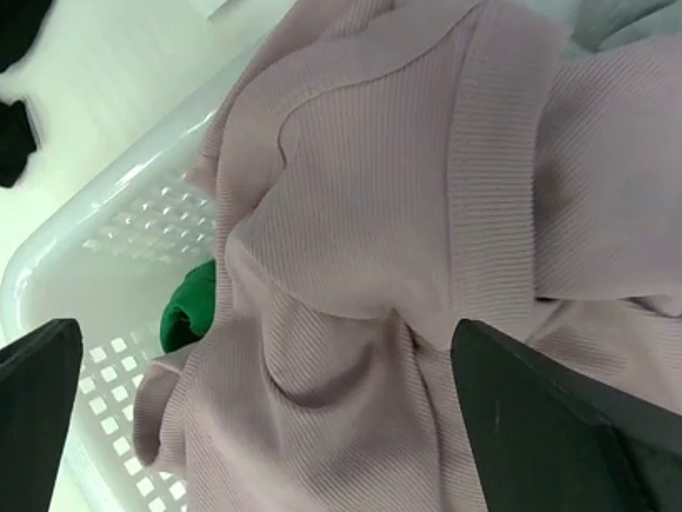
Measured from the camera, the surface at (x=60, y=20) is 0.369m away.
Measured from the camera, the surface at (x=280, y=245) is 0.197m away.
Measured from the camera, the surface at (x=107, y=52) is 0.365m away.
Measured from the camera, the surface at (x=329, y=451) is 0.214m away.
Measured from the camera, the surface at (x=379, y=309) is 0.206m away.
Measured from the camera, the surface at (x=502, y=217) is 0.189m away.
